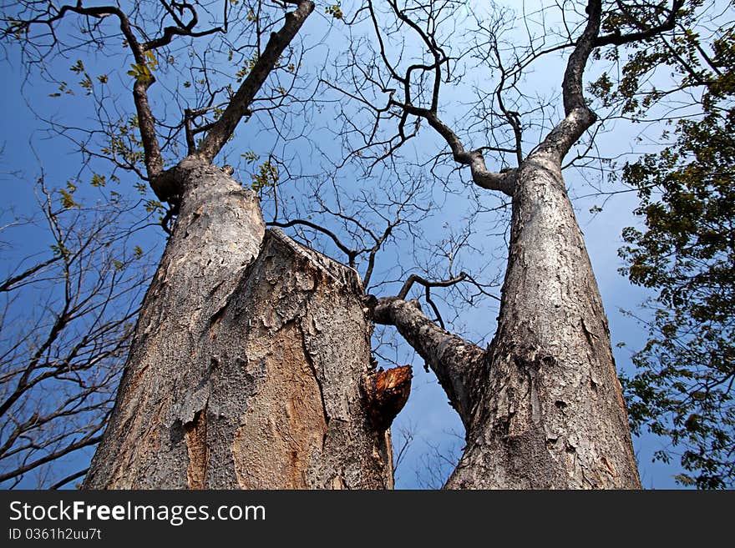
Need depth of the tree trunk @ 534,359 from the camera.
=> 434.1 cm.
